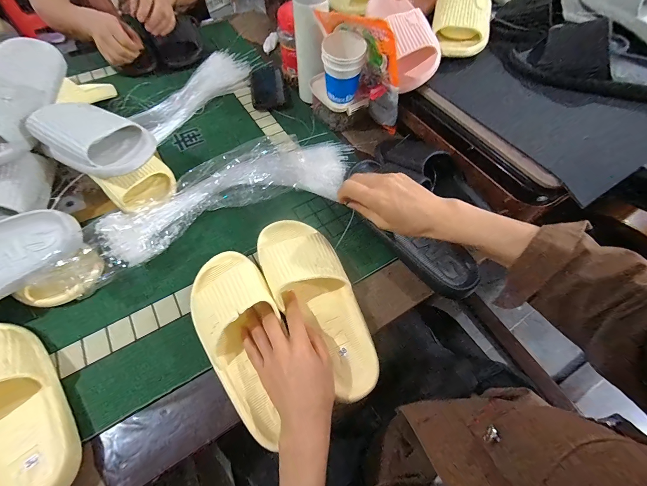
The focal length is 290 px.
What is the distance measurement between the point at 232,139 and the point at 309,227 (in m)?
0.297

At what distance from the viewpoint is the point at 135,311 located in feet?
1.321

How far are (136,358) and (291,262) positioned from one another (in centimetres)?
23.7

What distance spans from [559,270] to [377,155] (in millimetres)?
352

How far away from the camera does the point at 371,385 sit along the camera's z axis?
339mm

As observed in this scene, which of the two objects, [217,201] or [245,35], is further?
[245,35]

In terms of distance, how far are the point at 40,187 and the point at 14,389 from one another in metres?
0.293

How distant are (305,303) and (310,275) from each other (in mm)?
52

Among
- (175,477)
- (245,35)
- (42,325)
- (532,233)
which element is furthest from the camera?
(245,35)

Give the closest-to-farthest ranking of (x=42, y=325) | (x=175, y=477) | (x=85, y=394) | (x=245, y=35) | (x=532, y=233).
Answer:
1. (x=532, y=233)
2. (x=85, y=394)
3. (x=42, y=325)
4. (x=175, y=477)
5. (x=245, y=35)

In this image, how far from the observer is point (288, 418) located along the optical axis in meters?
0.292

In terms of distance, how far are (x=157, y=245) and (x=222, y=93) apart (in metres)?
0.434

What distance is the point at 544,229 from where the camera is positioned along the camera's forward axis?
1.019 feet

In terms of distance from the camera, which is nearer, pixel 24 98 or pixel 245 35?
pixel 24 98

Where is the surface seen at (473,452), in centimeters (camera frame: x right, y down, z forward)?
(14.0, 19.6, 26.7)

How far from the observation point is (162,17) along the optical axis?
62.9 cm

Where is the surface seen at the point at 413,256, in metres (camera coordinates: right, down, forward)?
(0.134, 0.021, 0.424)

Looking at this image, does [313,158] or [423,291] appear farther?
[313,158]

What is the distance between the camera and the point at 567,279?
29.4 centimetres

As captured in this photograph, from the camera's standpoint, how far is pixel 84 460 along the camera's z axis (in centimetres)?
31.5

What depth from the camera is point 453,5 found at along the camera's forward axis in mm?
544

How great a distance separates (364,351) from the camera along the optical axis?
358mm

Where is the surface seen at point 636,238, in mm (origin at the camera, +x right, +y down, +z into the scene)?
(589, -9, 537)
